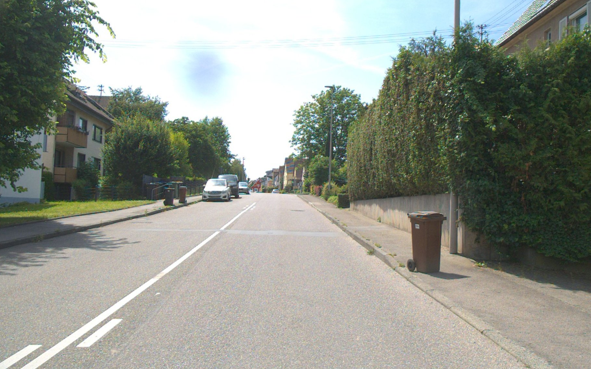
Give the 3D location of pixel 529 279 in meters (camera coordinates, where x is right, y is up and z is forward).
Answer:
(3.60, -1.39, 8.01)

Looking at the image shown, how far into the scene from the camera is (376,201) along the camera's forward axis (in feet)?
64.4

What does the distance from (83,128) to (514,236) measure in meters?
38.7

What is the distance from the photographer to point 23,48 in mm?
14206

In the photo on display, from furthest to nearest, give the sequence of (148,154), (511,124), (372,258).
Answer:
(148,154) → (372,258) → (511,124)

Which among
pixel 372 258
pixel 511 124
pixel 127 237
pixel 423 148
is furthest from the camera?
pixel 127 237

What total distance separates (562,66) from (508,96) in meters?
1.06

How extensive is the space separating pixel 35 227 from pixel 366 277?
10174mm

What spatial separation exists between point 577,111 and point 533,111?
725mm

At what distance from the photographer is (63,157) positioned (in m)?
39.4

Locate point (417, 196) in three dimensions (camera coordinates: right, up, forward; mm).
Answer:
(3194, -294, 13637)

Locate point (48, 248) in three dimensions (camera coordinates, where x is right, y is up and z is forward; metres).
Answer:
(-5.26, -1.31, 11.20)

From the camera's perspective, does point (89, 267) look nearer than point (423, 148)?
Yes

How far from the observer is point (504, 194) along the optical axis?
976 cm

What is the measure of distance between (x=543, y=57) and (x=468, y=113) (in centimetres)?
170

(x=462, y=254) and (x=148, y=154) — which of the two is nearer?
(x=462, y=254)

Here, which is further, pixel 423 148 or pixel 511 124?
pixel 423 148

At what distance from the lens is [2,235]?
12258 mm

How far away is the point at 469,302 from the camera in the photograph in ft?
21.4

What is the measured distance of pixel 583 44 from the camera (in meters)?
9.11

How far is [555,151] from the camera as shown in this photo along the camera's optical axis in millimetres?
9431

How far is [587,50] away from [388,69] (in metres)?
5.98

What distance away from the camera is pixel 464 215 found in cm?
998
